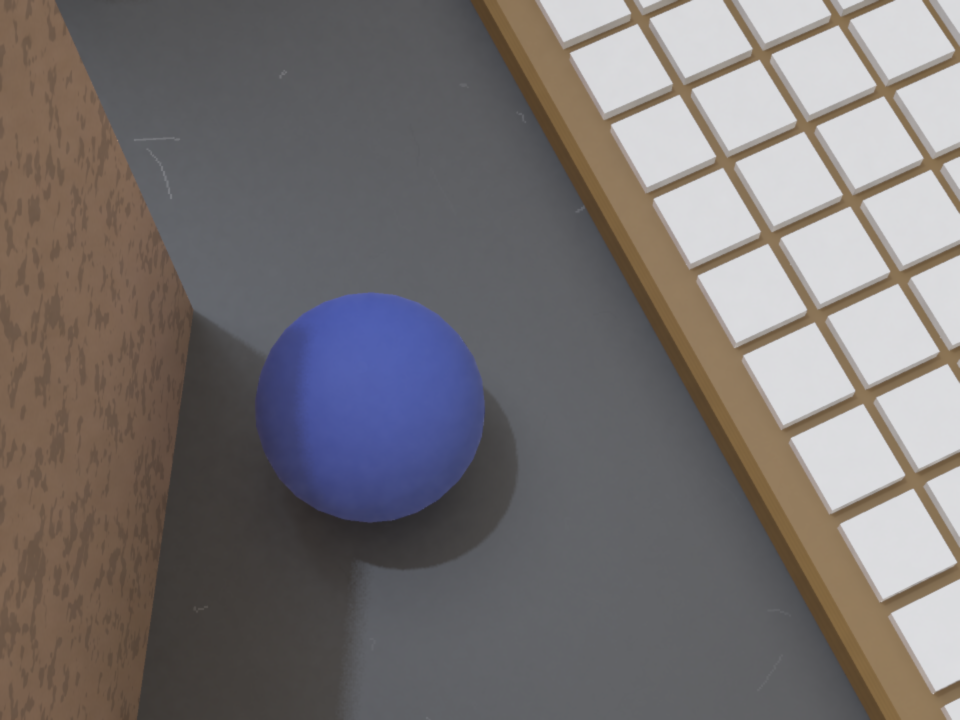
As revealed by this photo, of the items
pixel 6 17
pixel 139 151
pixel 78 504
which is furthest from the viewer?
pixel 139 151

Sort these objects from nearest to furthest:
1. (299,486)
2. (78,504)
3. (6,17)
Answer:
(6,17) → (78,504) → (299,486)

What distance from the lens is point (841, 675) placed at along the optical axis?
0.33m

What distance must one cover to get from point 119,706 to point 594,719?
0.09 metres

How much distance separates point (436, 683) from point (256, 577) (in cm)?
4.2

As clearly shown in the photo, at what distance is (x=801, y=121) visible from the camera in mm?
359

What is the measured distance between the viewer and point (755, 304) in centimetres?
34.1

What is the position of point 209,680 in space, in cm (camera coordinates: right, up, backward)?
(-5.3, -6.2, -33.3)

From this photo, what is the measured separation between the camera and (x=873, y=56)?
361mm

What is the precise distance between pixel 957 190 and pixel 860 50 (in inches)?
1.50

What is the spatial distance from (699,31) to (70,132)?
15.3 cm

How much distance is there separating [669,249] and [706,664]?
83 mm

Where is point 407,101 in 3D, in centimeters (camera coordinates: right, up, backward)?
(-1.6, 5.7, -37.7)

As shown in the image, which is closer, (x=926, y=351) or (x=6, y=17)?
(x=6, y=17)

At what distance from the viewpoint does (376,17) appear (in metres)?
0.39

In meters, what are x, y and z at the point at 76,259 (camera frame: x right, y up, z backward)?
(-0.063, 0.016, -0.269)

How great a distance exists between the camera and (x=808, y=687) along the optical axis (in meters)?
0.33

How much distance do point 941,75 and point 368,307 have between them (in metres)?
0.13

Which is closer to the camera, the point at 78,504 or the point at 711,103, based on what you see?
the point at 78,504

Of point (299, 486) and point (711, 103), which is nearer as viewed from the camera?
point (299, 486)

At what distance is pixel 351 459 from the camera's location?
0.31m

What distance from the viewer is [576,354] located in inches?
14.01

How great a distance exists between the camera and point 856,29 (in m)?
0.36
